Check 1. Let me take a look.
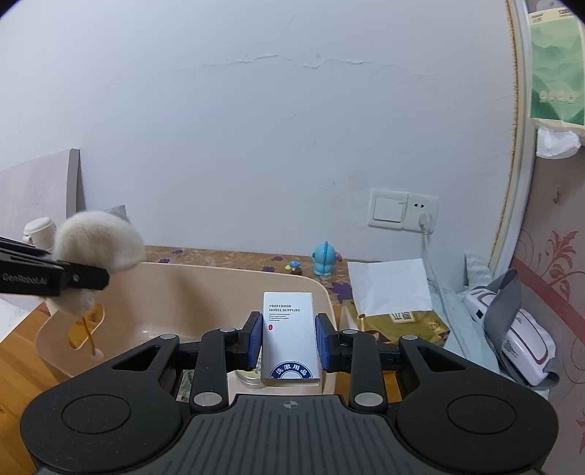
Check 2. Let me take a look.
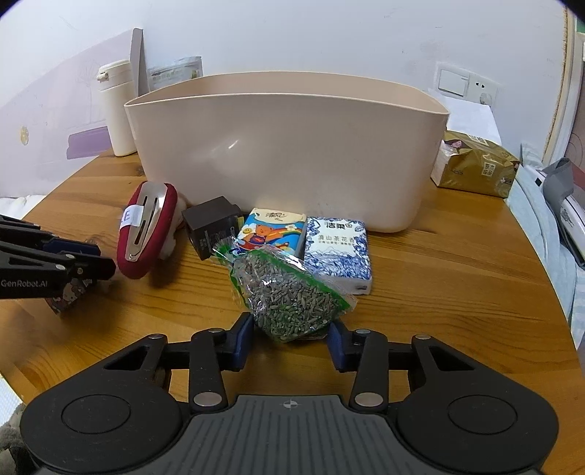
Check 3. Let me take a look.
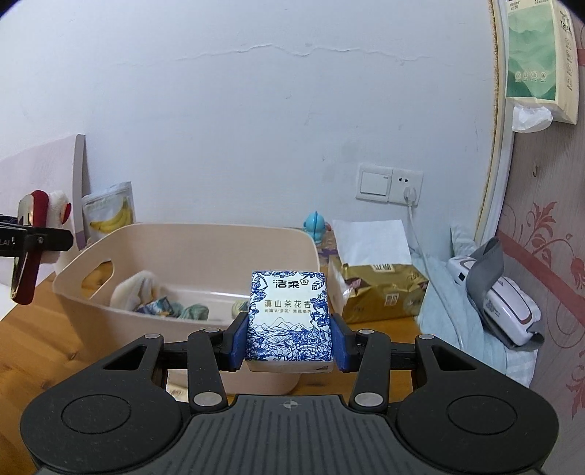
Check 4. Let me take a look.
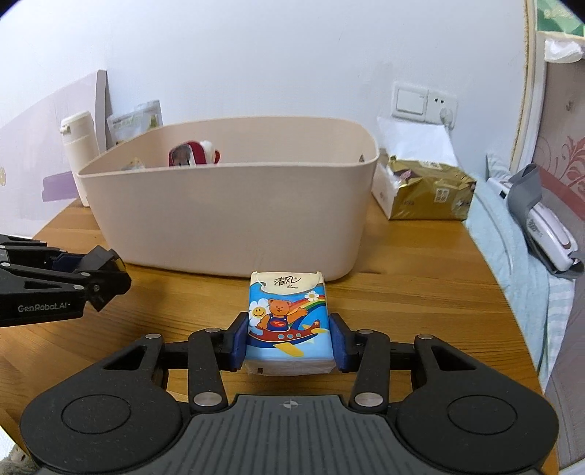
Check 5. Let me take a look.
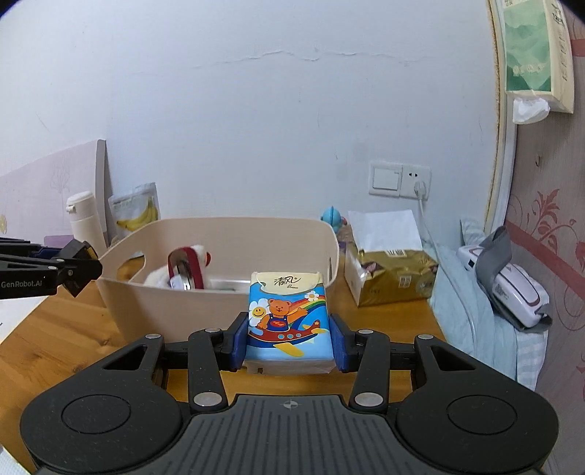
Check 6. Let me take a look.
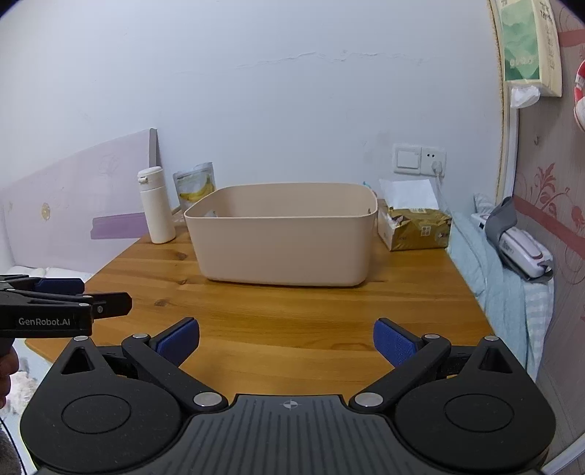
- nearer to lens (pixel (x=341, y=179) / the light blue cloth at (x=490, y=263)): the light blue cloth at (x=490, y=263)
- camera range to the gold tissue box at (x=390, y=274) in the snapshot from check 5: 38cm
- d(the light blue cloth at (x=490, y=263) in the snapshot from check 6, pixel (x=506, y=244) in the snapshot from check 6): 8cm
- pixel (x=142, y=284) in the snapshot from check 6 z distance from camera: 46cm
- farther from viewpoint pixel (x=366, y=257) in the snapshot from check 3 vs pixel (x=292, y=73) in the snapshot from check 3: pixel (x=292, y=73) in the snapshot from check 3
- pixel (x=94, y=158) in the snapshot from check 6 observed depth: 84cm
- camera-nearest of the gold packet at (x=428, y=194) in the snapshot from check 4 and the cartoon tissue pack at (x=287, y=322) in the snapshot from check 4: the cartoon tissue pack
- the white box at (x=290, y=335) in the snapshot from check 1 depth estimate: 13cm
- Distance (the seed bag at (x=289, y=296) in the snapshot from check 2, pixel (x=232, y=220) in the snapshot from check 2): 11cm
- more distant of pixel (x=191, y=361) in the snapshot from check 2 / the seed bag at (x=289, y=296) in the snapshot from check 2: the seed bag at (x=289, y=296) in the snapshot from check 2
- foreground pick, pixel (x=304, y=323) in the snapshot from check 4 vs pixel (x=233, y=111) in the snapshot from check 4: pixel (x=304, y=323) in the snapshot from check 4
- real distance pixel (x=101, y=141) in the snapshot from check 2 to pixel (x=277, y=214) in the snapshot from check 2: 80cm
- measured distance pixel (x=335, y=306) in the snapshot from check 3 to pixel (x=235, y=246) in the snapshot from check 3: 17cm
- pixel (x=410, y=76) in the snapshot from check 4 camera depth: 50cm
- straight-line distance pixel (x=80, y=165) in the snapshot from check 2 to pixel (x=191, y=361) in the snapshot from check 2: 103cm
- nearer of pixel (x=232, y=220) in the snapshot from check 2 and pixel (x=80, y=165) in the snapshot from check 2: pixel (x=232, y=220) in the snapshot from check 2
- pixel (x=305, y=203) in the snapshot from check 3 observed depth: 68cm
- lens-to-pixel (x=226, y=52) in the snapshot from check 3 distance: 51cm
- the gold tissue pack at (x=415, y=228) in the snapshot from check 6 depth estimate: 48cm
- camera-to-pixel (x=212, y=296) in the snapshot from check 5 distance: 24cm
